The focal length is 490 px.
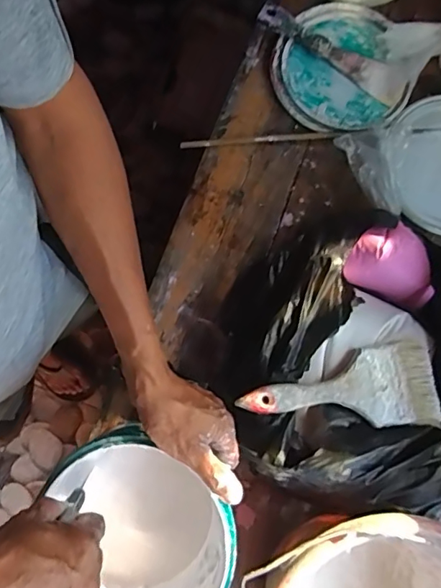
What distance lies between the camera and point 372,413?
49.9 centimetres

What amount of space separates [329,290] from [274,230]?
0.383 feet

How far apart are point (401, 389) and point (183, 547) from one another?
0.26 m

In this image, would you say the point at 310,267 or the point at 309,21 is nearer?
the point at 310,267

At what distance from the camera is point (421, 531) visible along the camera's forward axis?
17.47 inches

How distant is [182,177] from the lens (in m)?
1.44

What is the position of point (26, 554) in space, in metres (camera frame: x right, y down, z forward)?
(-0.124, 0.163, 0.322)

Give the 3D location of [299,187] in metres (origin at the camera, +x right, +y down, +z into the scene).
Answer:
(0.099, -0.137, 0.623)

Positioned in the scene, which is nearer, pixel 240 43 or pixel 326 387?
pixel 326 387

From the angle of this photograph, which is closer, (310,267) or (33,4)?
(33,4)

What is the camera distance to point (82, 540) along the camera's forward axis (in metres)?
0.35

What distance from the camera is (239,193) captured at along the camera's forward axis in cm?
60.7

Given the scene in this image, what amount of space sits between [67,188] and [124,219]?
4.6 cm

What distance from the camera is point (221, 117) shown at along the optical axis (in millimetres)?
616

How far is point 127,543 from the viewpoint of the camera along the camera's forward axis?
1.670ft

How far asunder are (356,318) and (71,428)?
987 mm

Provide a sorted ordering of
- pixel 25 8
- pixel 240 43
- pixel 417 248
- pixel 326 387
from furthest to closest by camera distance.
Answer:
pixel 240 43, pixel 417 248, pixel 326 387, pixel 25 8

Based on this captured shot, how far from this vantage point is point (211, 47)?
1285 mm

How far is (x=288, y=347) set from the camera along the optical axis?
0.49 metres

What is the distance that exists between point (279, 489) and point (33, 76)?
50.9cm

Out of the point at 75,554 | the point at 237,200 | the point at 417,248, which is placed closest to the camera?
the point at 75,554

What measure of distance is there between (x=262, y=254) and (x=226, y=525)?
1.007ft

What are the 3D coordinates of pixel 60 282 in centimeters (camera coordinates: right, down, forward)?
(-15.5, -1.3, 46.3)
